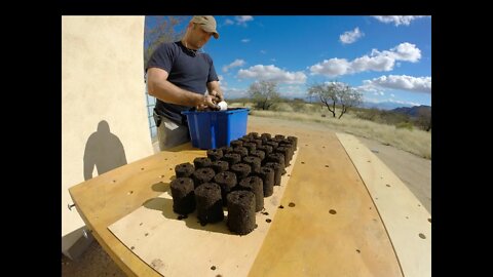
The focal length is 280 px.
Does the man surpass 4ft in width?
nope

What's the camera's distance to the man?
6.7ft

